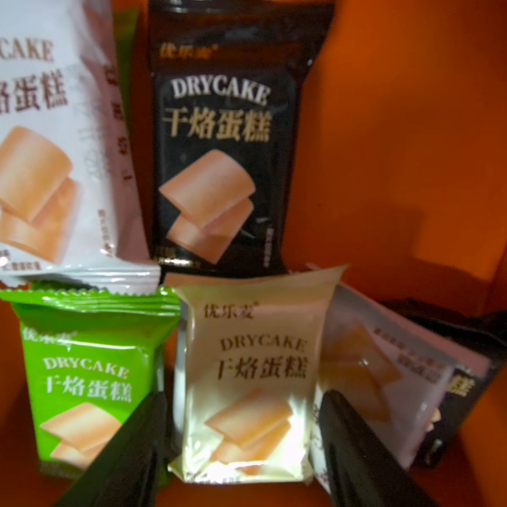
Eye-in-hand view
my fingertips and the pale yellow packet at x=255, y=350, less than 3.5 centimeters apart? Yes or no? yes
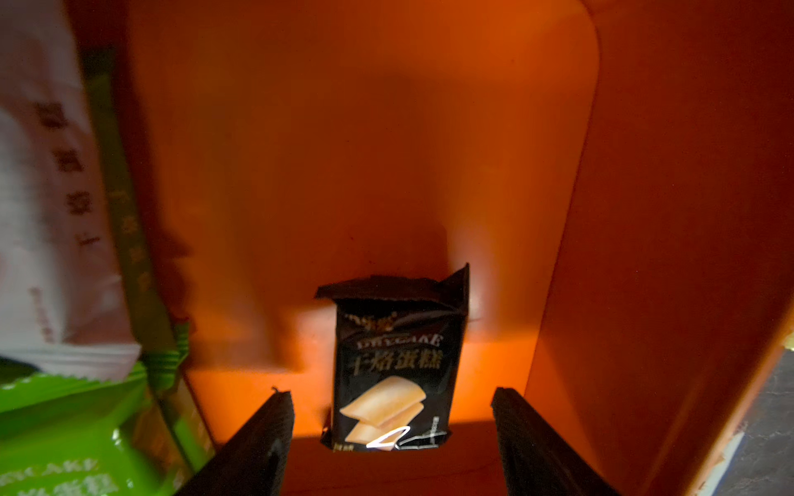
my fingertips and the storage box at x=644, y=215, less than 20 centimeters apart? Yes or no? yes
